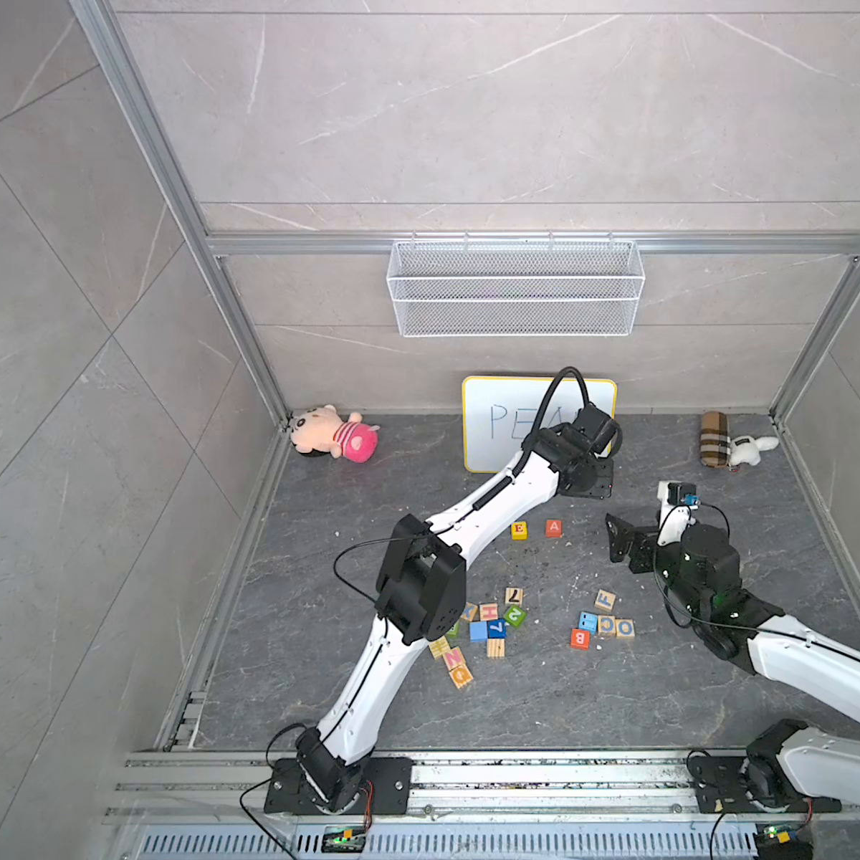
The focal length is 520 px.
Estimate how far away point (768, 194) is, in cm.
89.0
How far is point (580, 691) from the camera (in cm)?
84.0
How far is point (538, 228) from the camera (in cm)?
92.6
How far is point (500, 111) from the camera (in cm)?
78.5
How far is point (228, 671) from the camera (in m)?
0.862
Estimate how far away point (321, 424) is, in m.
1.103
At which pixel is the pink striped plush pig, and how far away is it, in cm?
(315, 431), 110.0 cm
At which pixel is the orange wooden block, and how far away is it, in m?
(461, 676), 0.842 m
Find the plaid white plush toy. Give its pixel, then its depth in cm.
(717, 449), 111.9 cm
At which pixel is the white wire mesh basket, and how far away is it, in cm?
(435, 297), 95.5 cm
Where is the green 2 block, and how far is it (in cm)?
(514, 615), 90.6 cm
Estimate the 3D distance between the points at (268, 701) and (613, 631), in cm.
57.4
